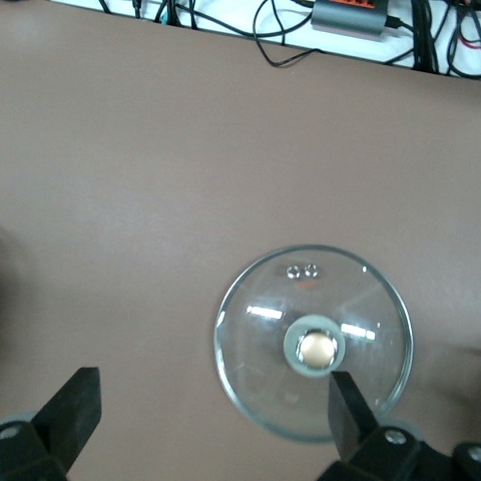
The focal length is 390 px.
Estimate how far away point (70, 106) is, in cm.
52.5
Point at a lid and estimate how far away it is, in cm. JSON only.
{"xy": [257, 371], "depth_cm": 48.1}
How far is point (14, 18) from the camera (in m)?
0.54
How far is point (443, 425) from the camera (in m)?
0.46
